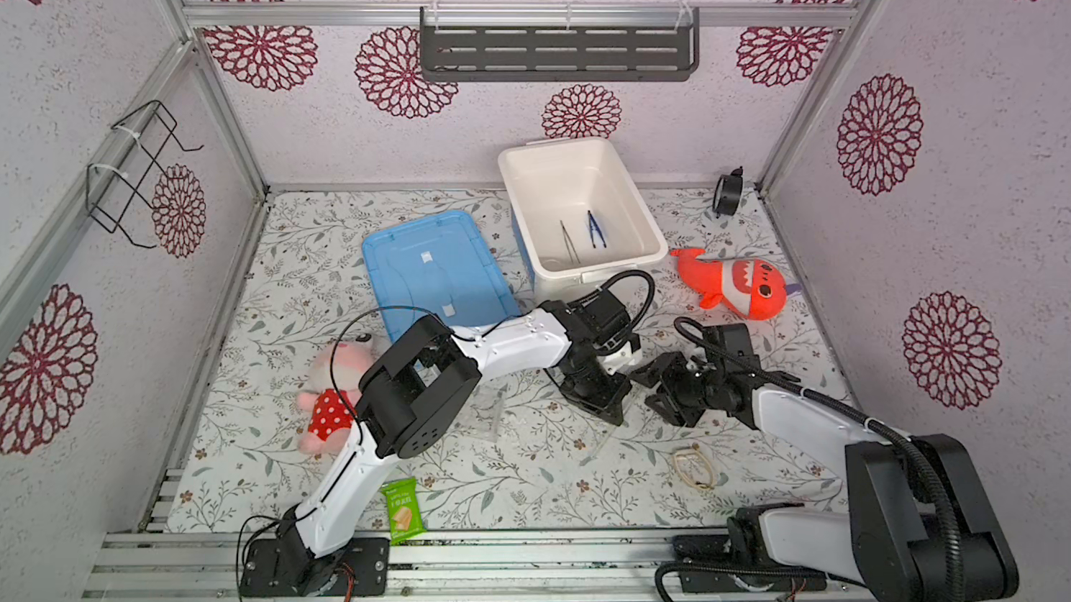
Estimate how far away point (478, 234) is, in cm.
115.5
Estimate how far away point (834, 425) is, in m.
0.528
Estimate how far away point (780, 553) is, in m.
0.625
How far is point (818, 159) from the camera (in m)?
1.100
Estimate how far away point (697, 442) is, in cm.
86.9
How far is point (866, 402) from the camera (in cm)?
96.8
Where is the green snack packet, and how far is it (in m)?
(406, 516), 0.786 m
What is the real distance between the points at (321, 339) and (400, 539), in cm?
37.6
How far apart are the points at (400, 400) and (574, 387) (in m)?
0.335
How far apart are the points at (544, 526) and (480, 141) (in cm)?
76.9
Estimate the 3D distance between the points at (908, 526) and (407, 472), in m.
0.635
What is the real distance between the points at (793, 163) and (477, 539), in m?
1.008
